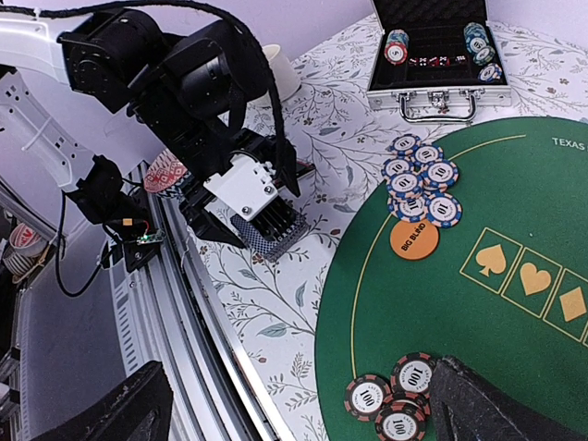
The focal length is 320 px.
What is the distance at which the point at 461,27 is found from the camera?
0.42 m

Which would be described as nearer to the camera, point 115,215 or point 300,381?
point 300,381

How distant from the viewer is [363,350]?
25.6cm

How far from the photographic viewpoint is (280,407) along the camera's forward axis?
25.5 centimetres

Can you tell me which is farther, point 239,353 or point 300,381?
point 239,353

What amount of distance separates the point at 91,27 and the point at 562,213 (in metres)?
0.46

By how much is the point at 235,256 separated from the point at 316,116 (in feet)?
0.83

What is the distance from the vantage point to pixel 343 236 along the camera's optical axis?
0.33m

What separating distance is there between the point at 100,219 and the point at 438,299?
0.47m

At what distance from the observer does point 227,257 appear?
1.267ft

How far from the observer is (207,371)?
1.005 feet

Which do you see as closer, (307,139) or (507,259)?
(507,259)

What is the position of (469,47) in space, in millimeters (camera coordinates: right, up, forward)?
(281, 278, 399)

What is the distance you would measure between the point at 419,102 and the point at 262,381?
0.39 m

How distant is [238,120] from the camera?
0.849 ft

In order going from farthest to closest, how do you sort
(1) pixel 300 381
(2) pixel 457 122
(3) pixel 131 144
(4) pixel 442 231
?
(3) pixel 131 144, (2) pixel 457 122, (4) pixel 442 231, (1) pixel 300 381

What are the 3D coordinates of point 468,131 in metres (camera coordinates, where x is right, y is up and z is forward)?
(0.215, 0.109, 0.337)

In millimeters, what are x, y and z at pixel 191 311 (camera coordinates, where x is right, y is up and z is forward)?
(-126, -112, 365)

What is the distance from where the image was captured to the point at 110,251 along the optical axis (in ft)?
1.69

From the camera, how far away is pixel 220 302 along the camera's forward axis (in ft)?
1.15

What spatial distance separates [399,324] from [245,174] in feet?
0.62

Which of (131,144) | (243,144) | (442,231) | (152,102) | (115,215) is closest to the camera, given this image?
(152,102)

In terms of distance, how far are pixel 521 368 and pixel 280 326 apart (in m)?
0.23
